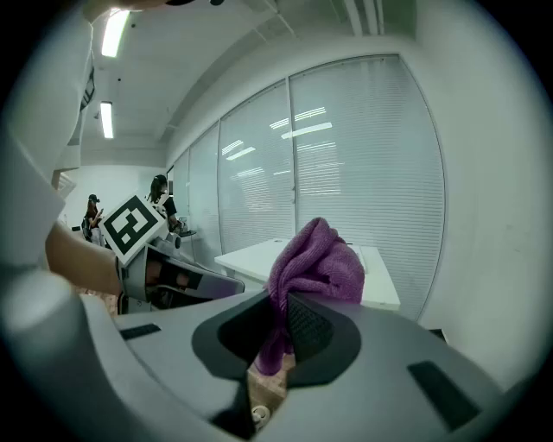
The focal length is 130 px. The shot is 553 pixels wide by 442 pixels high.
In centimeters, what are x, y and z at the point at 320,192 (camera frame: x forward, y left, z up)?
(96.1, -32.9, 21.6)

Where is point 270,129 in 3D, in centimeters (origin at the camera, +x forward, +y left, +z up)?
(112.6, 6.1, 89.5)

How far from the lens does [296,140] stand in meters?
1.005

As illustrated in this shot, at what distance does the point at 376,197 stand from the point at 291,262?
93.5cm

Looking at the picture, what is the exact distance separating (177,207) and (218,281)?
145.27 inches

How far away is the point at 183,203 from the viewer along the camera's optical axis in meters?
2.540

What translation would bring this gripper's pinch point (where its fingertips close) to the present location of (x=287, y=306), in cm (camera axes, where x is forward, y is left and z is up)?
(-1.2, -1.5, -1.7)

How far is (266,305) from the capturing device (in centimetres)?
9.1

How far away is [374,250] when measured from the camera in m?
0.658

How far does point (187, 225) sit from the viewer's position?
2.094 metres

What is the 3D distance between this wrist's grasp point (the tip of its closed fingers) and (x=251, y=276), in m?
0.489

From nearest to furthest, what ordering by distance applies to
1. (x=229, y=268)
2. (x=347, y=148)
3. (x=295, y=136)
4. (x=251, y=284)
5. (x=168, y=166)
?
(x=251, y=284)
(x=229, y=268)
(x=347, y=148)
(x=295, y=136)
(x=168, y=166)

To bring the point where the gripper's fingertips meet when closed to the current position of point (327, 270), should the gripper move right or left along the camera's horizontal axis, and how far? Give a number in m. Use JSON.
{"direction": "right", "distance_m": 0.049}

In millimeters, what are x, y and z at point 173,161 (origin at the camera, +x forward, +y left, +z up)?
(2850, 2858, 1634)

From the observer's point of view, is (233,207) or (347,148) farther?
(233,207)

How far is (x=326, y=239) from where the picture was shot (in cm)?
10.7

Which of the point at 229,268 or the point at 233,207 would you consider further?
the point at 233,207

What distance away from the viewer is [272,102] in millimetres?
1085

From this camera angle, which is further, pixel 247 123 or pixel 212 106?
pixel 212 106

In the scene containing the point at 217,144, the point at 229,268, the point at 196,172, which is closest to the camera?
the point at 229,268

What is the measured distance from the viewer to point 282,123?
3.434 feet

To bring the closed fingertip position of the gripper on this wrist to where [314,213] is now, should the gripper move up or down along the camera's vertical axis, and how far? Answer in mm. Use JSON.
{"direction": "up", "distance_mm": 112}

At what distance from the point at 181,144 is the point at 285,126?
2.911m

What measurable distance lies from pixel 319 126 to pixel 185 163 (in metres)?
2.847

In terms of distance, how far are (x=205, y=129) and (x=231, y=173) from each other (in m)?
1.228

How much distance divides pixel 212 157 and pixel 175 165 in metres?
2.155

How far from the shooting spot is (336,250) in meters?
0.106
